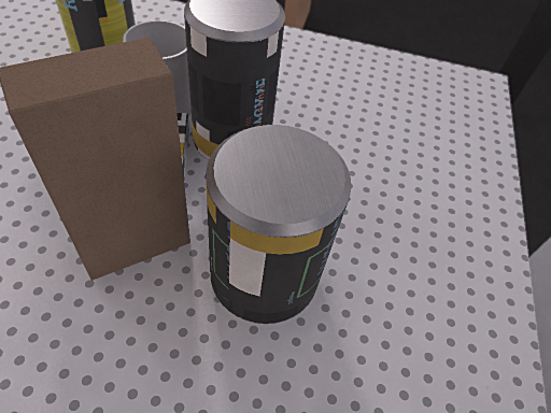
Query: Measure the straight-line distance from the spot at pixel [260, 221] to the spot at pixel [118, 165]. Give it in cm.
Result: Roughly 8 cm.
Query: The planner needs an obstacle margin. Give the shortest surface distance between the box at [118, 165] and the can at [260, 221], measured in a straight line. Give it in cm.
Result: Roughly 2 cm.
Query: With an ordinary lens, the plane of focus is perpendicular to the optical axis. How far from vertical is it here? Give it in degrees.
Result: Roughly 52 deg.
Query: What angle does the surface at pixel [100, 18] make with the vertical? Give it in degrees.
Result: Roughly 0 deg.
